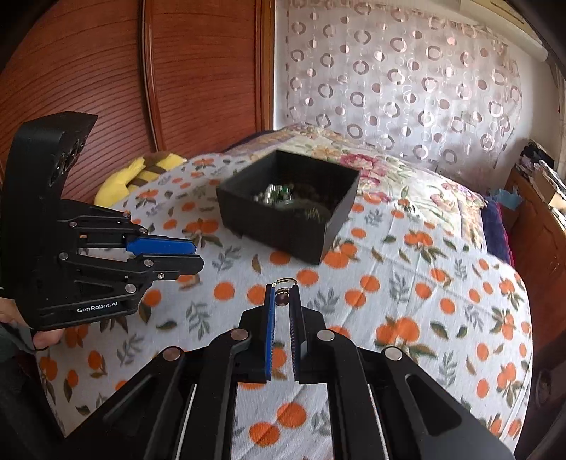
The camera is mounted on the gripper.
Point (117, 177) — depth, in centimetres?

44.5 centimetres

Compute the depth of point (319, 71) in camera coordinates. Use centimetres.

159.7 centimetres

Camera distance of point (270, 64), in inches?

66.3 inches

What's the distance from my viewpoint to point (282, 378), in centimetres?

13.9 centimetres

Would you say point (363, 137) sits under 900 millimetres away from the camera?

no

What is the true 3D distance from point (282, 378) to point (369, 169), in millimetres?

1057 millimetres

